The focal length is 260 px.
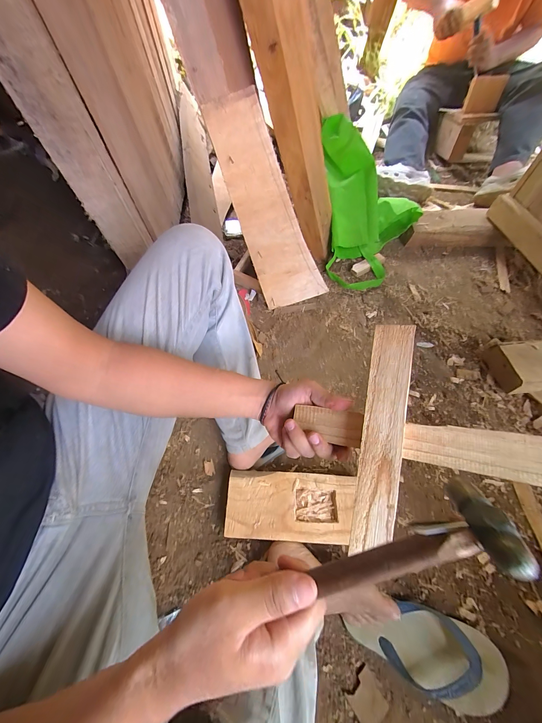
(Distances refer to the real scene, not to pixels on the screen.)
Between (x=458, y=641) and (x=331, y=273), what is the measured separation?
0.875 m

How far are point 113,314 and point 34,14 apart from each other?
476 mm

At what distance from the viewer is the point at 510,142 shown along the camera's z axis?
3.466 feet

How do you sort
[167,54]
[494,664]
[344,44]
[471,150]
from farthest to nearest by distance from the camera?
1. [344,44]
2. [471,150]
3. [167,54]
4. [494,664]

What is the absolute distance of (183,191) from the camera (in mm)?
1027

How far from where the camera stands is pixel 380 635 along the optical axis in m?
0.429

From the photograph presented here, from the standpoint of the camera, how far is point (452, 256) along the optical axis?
0.931 metres

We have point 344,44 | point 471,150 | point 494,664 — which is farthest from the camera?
point 344,44

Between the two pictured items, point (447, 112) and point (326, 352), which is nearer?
point (326, 352)

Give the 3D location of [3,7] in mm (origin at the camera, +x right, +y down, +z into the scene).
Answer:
(-376, -497, 370)

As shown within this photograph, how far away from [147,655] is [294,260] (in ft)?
2.343

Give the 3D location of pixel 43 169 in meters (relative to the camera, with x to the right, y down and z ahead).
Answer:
(-1.207, -1.019, 1.399)

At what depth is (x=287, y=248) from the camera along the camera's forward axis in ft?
2.198

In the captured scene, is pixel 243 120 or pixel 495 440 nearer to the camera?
pixel 495 440

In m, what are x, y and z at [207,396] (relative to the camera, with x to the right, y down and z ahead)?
(-0.081, 0.044, 0.333)

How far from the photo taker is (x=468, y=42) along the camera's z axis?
4.043 ft

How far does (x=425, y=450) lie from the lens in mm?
257

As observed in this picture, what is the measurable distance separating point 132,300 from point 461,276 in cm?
98.5

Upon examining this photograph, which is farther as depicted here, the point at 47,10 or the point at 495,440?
the point at 47,10

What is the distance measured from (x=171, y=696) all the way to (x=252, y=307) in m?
0.760

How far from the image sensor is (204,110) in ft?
1.505

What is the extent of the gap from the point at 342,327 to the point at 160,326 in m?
0.551

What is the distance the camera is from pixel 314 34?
84.0 cm
